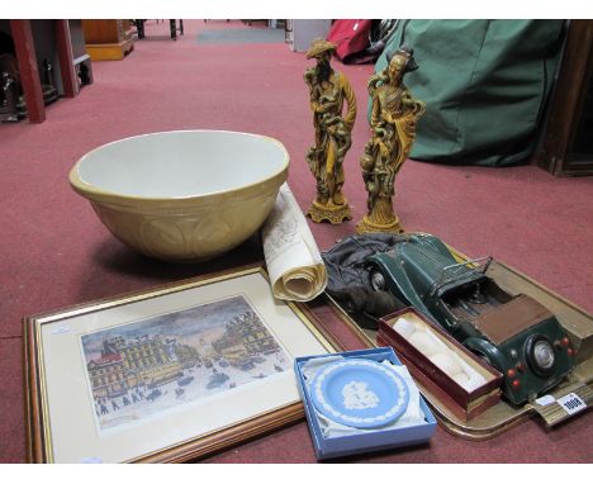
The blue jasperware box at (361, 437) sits 89.7 centimeters from the camera.
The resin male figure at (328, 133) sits 134.6 centimeters from the camera.
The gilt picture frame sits 101.4 centimeters from the camera.
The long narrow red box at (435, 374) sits 97.9 centimeters from the camera.
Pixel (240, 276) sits 120.0 centimeters from the camera.
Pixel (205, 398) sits 97.1 centimeters from the camera.
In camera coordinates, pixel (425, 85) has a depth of 183.1 centimeters.
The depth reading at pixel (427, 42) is 180.8 centimeters.
